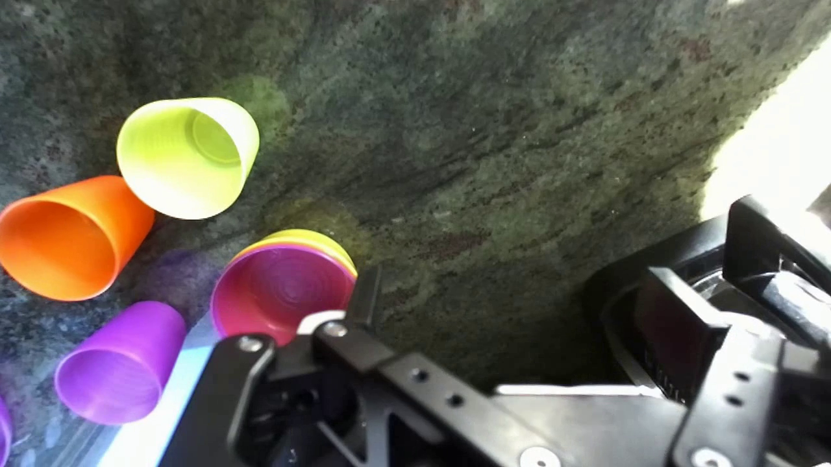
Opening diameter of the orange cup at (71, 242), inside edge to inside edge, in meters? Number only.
0.071

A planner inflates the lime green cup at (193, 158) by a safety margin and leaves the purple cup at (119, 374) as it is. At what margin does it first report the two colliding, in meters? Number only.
0.122

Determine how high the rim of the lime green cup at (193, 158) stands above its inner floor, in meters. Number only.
0.083

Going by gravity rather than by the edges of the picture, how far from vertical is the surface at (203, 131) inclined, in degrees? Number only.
85

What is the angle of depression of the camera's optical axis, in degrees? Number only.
65

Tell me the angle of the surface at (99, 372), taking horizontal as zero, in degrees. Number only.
36

